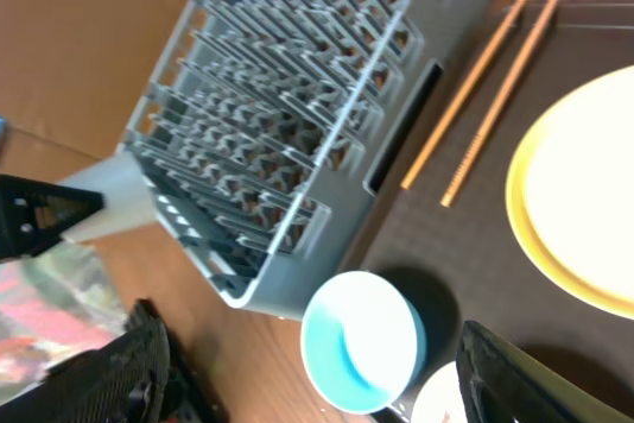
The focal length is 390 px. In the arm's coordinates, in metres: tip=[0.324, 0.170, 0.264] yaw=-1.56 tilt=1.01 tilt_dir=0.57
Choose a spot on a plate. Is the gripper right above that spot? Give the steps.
Plate: at (600, 177)
Spot straight below the gripper: (541, 360)
Gap right in the picture ≈ 0.065 m
Gap up in the picture ≈ 0.129 m
Picture right, in the arm's axes = (cos(yaw), sin(yaw)) = (cos(-1.56), sin(-1.56)) = (0.011, -1.000)
Picture up, in the arm's axes = (-sin(yaw), cos(yaw)) = (1.000, 0.011)
Move = gap right × picture right + gap up × picture up = 0.065 × (0.011, -1.000) + 0.129 × (1.000, 0.011) = (0.130, -0.064) m
Goal = tip + move = (0.324, 0.170) + (0.130, -0.064) = (0.454, 0.106) m
Distance to move = √(0.130² + (-0.064)²) = 0.145 m
Lined up (within 0.02 m)? 0.145 ≥ 0.02, so no
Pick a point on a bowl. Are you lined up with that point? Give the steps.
Bowl: at (362, 330)
Spot straight below the gripper: (541, 360)
Gap right in the picture ≈ -0.152 m
Gap up in the picture ≈ 0.029 m
Picture right, in the arm's axes = (cos(yaw), sin(yaw)) = (cos(-1.56), sin(-1.56)) = (0.011, -1.000)
Picture up, in the arm's axes = (-sin(yaw), cos(yaw)) = (1.000, 0.011)
Move = gap right × picture right + gap up × picture up = -0.152 × (0.011, -1.000) + 0.029 × (1.000, 0.011) = (0.027, 0.152) m
Goal = tip + move = (0.324, 0.170) + (0.027, 0.152) = (0.351, 0.322) m
Distance to move = √(0.027² + 0.152²) = 0.154 m
Lined up (within 0.02 m)? 0.154 ≥ 0.02, so no
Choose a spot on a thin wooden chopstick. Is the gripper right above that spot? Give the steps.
Thin wooden chopstick: at (533, 37)
Spot straight below the gripper: (541, 360)
Gap right in the picture ≈ 0.049 m (measured in the arm's xy plane; from this camera angle, the point appears left of the landing spot)
Gap up in the picture ≈ 0.273 m
Picture right, in the arm's axes = (cos(yaw), sin(yaw)) = (cos(-1.56), sin(-1.56)) = (0.011, -1.000)
Picture up, in the arm's axes = (-sin(yaw), cos(yaw)) = (1.000, 0.011)
Move = gap right × picture right + gap up × picture up = 0.049 × (0.011, -1.000) + 0.273 × (1.000, 0.011) = (0.274, -0.046) m
Goal = tip + move = (0.324, 0.170) + (0.274, -0.046) = (0.598, 0.124) m
Distance to move = √(0.274² + (-0.046)²) = 0.278 m
Lined up (within 0.02 m)? 0.278 ≥ 0.02, so no
